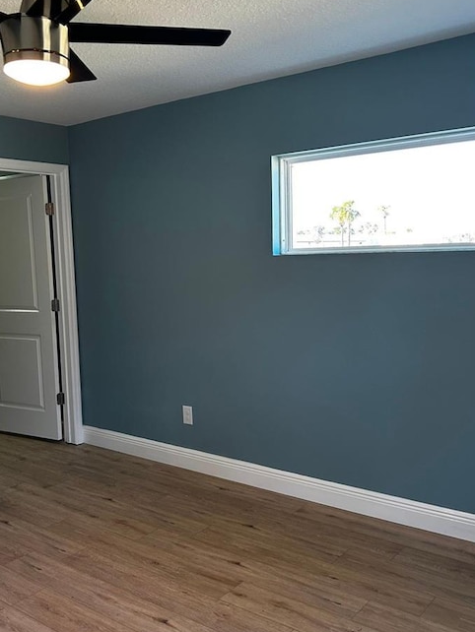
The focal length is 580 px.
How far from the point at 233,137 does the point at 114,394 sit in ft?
6.82

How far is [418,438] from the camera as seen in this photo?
2989 mm

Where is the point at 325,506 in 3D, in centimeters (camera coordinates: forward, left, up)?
(333, -51, -110)

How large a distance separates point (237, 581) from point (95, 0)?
2.49m

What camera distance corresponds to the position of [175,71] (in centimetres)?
309

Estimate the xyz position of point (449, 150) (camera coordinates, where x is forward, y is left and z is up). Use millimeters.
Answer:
(2873, -1048, 819)

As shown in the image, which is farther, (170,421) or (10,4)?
(170,421)

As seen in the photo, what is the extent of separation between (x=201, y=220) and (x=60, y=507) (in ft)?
6.43

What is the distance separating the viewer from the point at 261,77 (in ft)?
10.8

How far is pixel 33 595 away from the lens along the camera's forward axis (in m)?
2.52

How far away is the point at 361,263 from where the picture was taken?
10.2 ft

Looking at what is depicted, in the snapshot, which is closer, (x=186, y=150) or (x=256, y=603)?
(x=256, y=603)

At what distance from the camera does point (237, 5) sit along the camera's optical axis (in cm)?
228

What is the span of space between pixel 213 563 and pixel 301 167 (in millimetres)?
2215

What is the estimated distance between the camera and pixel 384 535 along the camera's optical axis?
2.97 metres

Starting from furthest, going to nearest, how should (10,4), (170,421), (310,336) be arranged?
(170,421)
(310,336)
(10,4)

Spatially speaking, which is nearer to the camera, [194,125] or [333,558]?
[333,558]

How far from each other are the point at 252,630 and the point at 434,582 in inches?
33.8

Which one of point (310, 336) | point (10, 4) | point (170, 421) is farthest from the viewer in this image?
point (170, 421)

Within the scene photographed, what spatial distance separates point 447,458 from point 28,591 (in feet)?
6.81

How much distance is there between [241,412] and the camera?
3669 mm

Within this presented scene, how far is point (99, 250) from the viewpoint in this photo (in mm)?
4336

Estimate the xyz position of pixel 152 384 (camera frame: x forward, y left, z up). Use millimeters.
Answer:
(4126, 608, -489)
